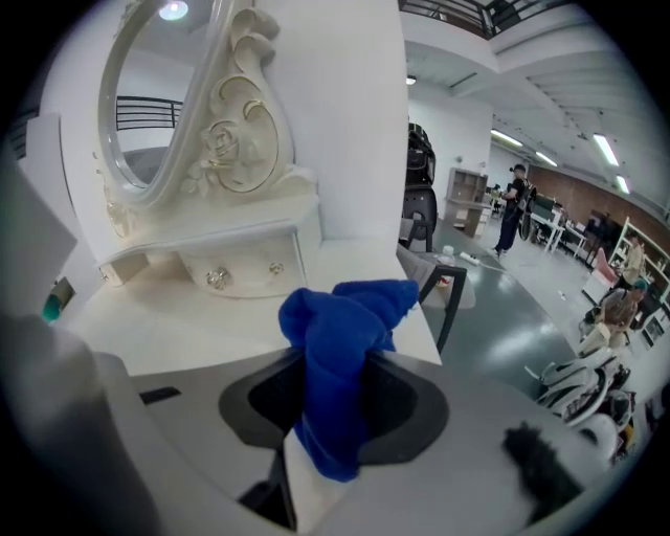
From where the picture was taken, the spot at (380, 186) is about 24.1 centimetres away.
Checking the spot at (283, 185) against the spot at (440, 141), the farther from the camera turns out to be the spot at (440, 141).
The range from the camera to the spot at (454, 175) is 228.1 centimetres.
